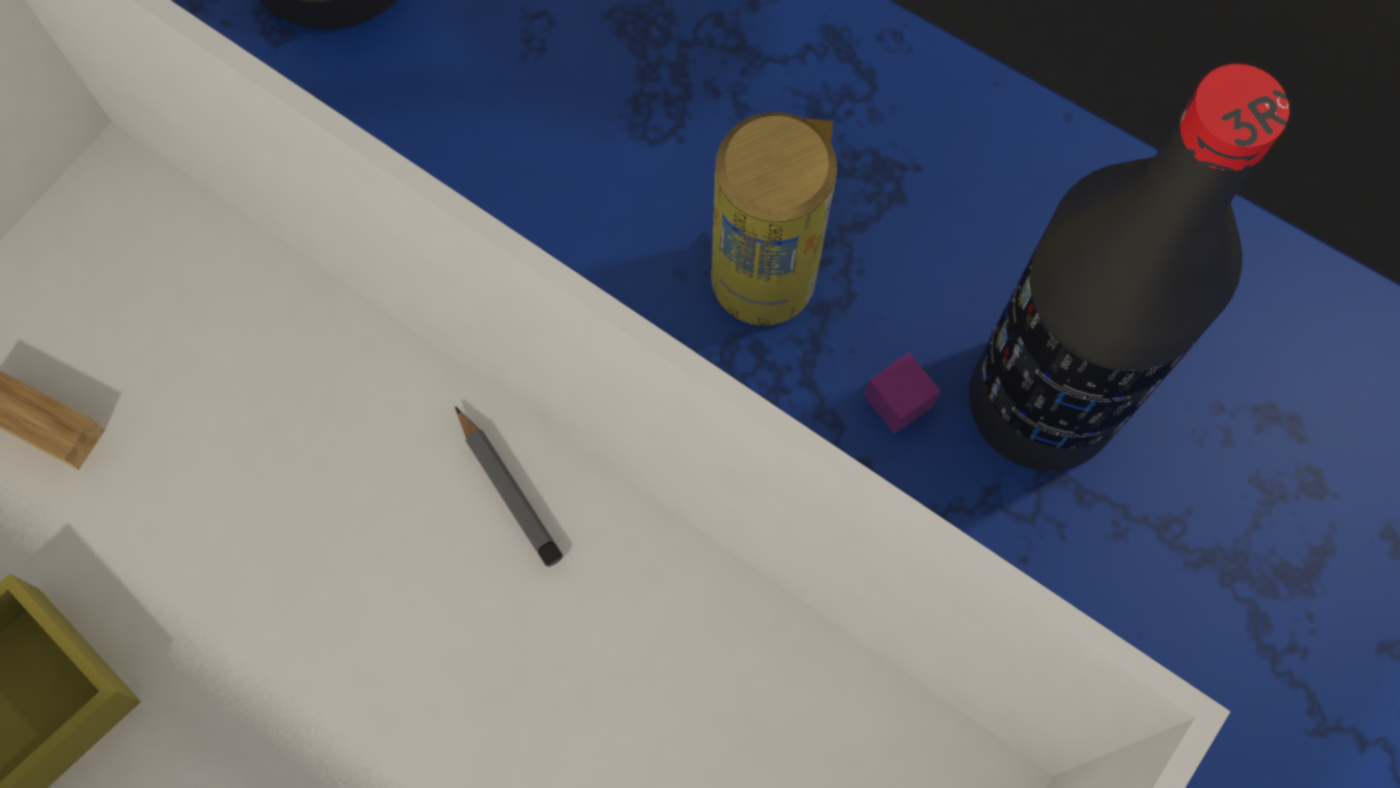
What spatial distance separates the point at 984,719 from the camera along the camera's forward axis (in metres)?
0.73

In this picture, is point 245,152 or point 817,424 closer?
point 245,152

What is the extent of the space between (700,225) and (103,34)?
11.86 inches

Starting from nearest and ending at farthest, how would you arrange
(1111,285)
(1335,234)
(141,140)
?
(1111,285) < (141,140) < (1335,234)

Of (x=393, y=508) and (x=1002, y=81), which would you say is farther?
(x=1002, y=81)

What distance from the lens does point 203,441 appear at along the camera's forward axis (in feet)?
2.58

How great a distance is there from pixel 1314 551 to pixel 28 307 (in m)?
0.65

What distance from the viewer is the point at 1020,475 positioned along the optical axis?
0.79m

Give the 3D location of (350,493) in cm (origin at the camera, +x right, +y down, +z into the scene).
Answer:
(-17.1, 4.9, 77.8)

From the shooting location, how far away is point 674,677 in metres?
0.75

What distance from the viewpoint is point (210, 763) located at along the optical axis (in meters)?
0.74

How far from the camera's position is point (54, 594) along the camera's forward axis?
0.76 meters

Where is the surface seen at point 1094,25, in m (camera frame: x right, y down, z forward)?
(0.272, -0.254, 1.098)

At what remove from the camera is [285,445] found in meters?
0.79

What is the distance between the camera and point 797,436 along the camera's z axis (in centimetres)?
56.2

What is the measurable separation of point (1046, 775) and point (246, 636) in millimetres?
381

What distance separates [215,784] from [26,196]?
318mm
